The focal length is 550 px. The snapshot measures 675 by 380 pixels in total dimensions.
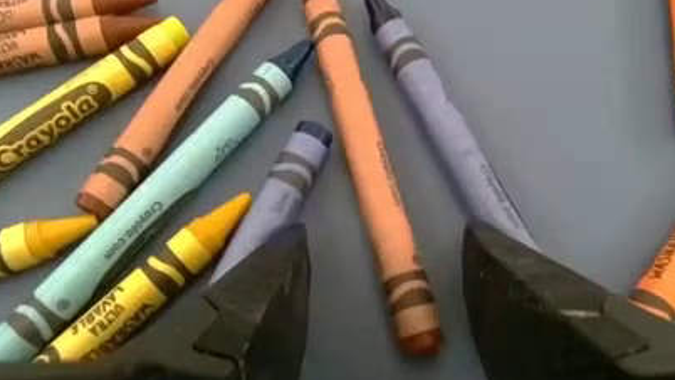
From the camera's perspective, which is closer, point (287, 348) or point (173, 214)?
point (287, 348)

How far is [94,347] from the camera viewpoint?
0.098m

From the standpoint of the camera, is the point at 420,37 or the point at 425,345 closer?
the point at 425,345

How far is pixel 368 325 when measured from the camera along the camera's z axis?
10.6 centimetres

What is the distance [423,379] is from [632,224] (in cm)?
5.4

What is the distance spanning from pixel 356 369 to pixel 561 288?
43mm

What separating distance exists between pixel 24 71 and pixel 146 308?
63mm

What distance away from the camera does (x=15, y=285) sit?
0.106 metres

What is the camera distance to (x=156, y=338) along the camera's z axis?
65mm

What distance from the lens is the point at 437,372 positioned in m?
0.104

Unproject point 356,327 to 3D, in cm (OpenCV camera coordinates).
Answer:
(0.4, 2.6, 10.6)

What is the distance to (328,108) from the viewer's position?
0.398ft

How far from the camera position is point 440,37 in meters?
0.128

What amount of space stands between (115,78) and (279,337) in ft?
0.229

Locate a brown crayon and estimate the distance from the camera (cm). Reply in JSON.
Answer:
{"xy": [366, 160], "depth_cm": 11.1}

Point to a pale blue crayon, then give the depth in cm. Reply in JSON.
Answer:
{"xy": [158, 209], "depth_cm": 10.8}

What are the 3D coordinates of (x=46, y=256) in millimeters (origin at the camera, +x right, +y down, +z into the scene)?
(-56, 13, 105)

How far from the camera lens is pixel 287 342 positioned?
0.088 m

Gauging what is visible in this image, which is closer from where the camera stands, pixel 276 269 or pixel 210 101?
pixel 276 269
